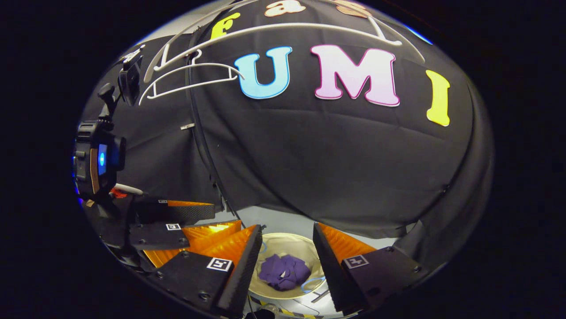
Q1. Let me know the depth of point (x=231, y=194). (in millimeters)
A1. 838 mm

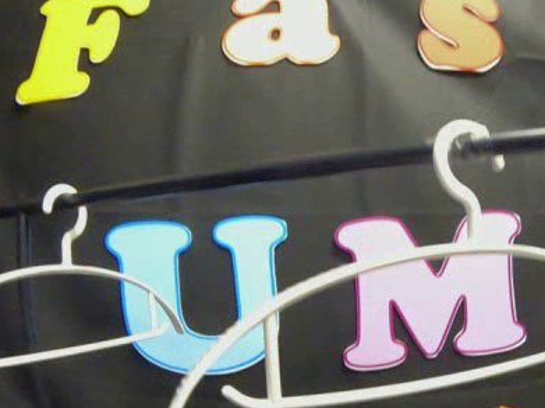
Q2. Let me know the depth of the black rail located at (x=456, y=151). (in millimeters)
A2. 263 mm

